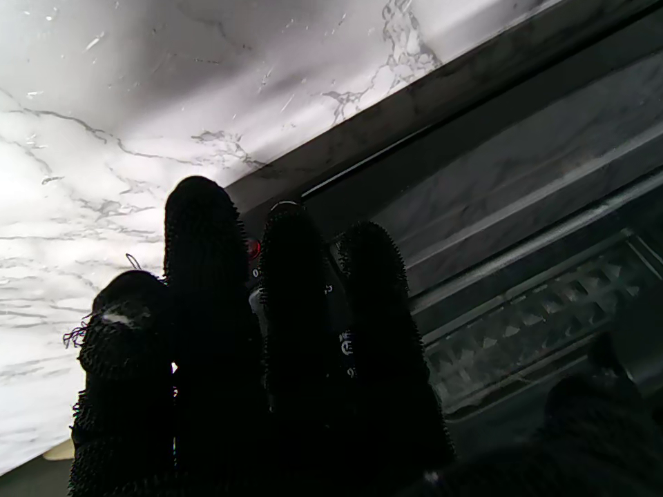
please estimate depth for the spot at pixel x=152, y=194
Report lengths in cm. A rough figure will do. 19 cm.
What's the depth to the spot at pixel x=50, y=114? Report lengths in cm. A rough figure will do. 13 cm.
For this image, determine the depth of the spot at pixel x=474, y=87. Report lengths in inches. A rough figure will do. 9 in.
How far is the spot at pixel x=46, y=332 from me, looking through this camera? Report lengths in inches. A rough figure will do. 10 in.
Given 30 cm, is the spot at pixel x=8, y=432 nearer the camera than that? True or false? False.
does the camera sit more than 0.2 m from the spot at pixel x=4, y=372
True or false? True.
